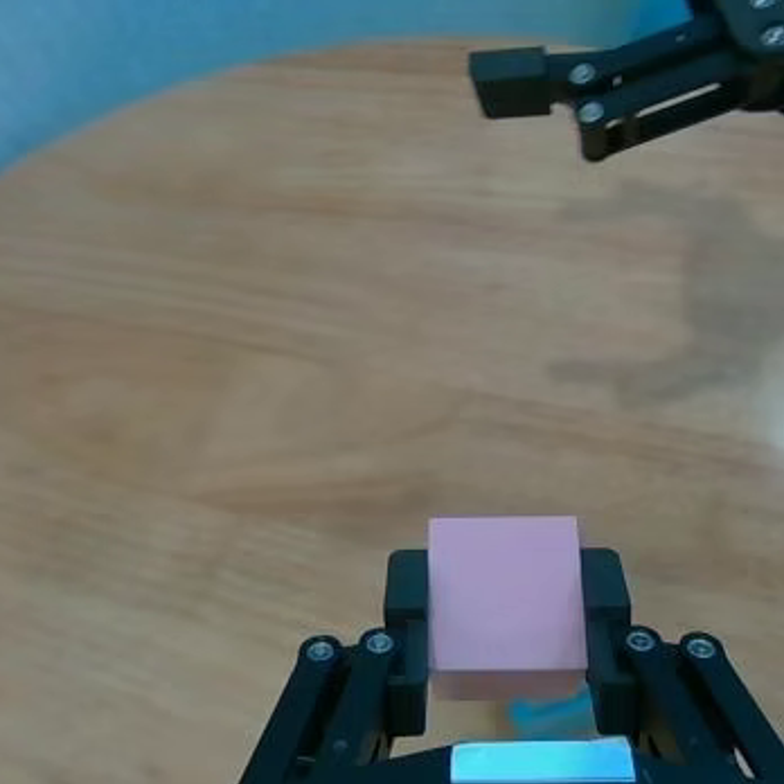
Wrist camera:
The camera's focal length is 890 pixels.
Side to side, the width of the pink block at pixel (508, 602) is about 2.8 centimeters.
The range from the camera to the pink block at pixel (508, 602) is 16.7 centimeters.
